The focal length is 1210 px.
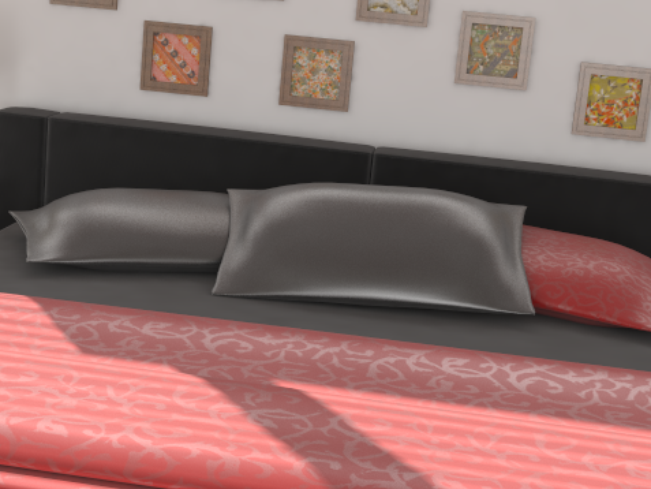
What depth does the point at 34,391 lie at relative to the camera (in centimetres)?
187

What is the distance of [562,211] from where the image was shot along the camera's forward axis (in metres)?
3.25

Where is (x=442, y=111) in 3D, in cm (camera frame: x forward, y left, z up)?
(342, -33, 38)

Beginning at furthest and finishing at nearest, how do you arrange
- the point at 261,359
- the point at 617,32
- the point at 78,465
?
1. the point at 617,32
2. the point at 261,359
3. the point at 78,465

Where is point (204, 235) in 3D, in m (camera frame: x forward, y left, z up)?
(2.85, 0.29, 0.02)

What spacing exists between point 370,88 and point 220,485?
77.9 inches

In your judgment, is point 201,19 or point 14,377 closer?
point 14,377

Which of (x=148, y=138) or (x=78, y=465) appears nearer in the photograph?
(x=78, y=465)

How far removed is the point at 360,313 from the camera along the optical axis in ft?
8.73

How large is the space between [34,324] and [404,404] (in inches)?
29.2

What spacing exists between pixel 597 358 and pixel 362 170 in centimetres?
102

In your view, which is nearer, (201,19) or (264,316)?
(264,316)

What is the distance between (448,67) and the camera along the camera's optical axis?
3.40 m

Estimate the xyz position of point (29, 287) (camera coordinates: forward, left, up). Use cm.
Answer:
(261, 64, -9)

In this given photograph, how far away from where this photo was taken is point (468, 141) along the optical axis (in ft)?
11.3

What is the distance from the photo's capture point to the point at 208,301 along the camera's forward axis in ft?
8.65

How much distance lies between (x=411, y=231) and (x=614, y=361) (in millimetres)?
538

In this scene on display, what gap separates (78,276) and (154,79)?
0.95 metres

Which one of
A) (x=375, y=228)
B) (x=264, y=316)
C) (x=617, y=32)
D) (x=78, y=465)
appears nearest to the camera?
(x=78, y=465)

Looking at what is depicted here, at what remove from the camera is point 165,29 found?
3.46 metres

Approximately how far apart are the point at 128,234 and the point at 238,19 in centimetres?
92

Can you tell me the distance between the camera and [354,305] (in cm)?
272

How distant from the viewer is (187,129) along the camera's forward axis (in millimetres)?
3359
